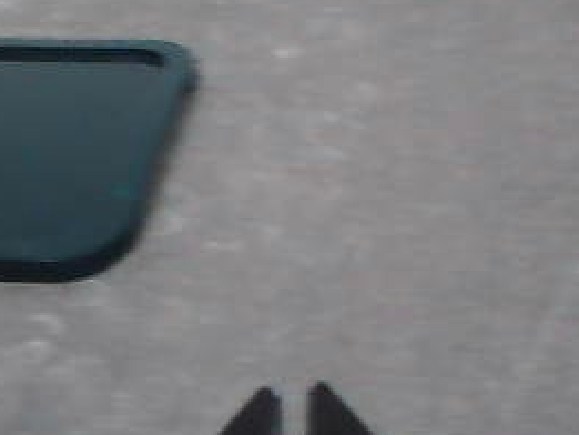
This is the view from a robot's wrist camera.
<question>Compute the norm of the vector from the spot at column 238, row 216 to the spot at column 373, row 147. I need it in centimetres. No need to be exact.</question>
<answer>Around 7 cm.</answer>
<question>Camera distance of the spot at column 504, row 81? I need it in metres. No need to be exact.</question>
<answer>Around 0.43 m.</answer>
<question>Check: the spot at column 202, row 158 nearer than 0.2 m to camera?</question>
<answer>No.</answer>
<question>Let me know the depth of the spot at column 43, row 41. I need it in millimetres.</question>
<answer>Around 457 mm.</answer>
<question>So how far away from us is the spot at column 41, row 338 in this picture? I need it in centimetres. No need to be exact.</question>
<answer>Around 31 cm.</answer>
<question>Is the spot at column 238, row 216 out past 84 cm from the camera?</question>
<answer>No.</answer>
